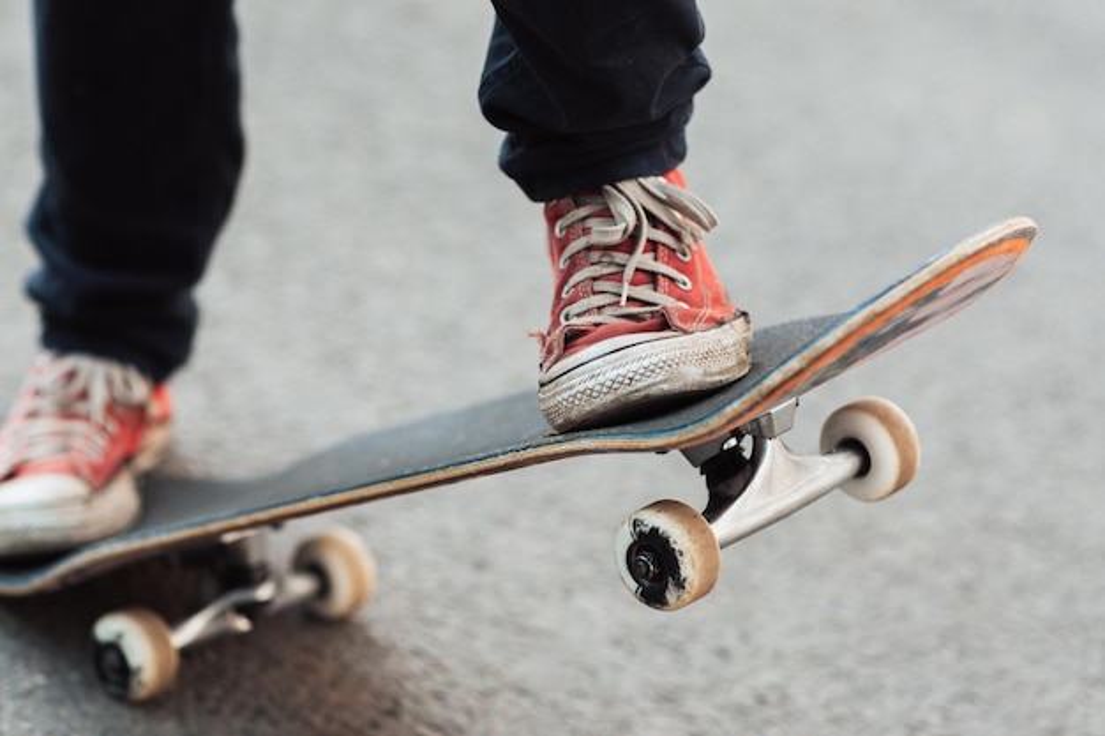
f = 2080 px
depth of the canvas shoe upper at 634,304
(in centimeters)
106 centimeters
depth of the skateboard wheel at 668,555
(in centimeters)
101 centimeters
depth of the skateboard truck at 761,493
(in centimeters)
105 centimeters
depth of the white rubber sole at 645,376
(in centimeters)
102 centimeters
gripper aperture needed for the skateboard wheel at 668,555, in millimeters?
51 millimeters
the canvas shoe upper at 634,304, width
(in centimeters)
10 centimeters
